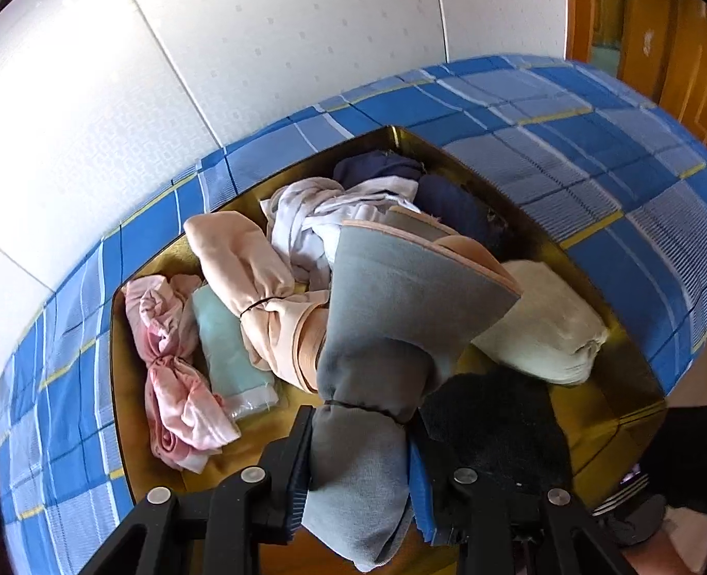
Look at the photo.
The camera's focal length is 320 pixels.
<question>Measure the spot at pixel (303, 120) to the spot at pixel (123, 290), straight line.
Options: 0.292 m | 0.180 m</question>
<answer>0.292 m</answer>
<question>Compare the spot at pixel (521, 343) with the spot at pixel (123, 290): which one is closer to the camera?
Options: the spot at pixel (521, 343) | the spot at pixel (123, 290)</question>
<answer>the spot at pixel (521, 343)</answer>
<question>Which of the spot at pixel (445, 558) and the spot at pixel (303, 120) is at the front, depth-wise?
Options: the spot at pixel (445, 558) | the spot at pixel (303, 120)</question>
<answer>the spot at pixel (445, 558)</answer>
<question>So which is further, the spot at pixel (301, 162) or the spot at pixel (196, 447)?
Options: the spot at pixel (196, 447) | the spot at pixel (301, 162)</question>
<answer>the spot at pixel (301, 162)</answer>
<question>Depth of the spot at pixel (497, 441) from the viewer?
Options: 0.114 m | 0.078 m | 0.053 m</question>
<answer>0.114 m</answer>
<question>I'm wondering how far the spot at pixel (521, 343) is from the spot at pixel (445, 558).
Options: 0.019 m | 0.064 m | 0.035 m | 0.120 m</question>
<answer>0.120 m</answer>
